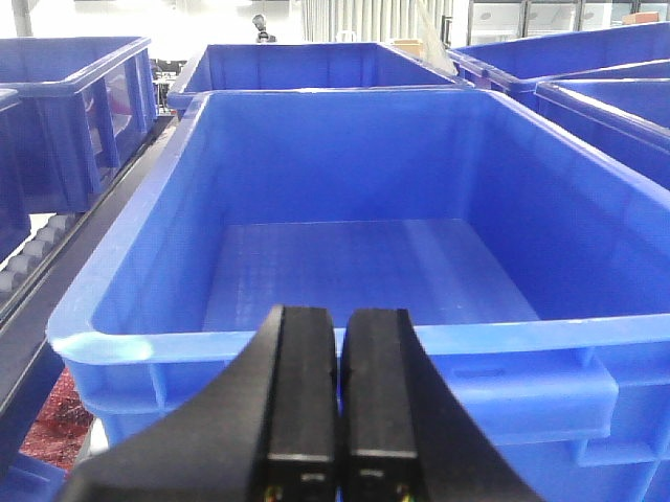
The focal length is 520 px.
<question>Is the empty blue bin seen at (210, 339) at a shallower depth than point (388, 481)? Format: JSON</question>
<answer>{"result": false}</answer>
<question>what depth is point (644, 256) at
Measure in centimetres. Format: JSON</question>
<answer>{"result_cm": 30.0}</answer>
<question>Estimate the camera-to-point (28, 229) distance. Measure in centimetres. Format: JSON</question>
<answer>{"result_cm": 61.2}</answer>
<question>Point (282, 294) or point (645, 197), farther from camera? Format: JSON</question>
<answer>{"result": "point (282, 294)"}</answer>
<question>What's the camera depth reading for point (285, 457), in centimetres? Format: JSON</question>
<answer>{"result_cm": 7.4}</answer>
